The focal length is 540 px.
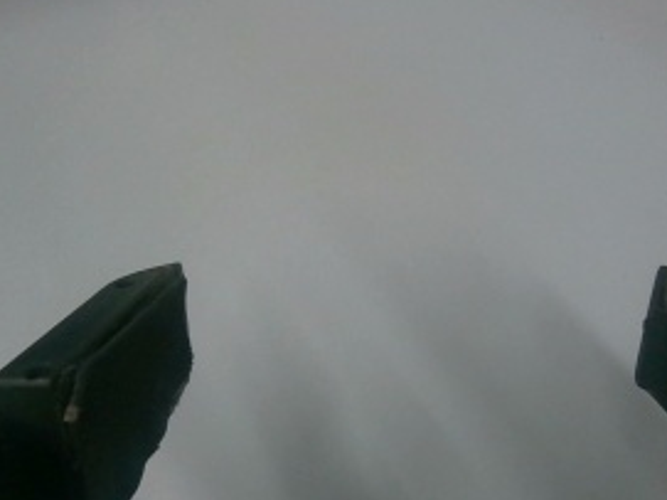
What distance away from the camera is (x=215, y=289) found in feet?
0.588

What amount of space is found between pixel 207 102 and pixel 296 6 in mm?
86

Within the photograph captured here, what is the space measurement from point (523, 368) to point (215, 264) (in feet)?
0.346

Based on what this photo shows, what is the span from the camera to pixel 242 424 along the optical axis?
150 mm

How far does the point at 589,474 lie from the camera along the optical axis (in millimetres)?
133

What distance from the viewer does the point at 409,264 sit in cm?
17.9

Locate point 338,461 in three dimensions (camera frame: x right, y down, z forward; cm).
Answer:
(0.1, 5.7, 14.2)

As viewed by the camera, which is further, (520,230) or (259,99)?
(259,99)

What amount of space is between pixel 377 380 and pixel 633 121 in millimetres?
153

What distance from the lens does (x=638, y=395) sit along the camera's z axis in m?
0.145

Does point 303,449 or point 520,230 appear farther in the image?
point 520,230

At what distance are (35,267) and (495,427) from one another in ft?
0.531

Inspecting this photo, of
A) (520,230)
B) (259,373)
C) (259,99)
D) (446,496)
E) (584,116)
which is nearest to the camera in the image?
(446,496)

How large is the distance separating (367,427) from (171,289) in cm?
8.3

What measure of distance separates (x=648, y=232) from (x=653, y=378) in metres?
0.111

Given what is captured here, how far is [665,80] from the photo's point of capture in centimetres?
22.8

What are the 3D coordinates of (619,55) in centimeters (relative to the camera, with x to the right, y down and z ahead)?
(13.1, -8.9, 24.1)

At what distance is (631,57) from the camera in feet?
0.785

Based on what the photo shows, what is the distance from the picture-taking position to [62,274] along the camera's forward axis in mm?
188

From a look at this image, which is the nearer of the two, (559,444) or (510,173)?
(559,444)

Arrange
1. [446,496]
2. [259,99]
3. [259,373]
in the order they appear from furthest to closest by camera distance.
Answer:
1. [259,99]
2. [259,373]
3. [446,496]

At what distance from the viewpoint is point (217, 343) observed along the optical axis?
167 millimetres

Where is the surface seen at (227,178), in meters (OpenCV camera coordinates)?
(-0.041, -0.028, 0.211)
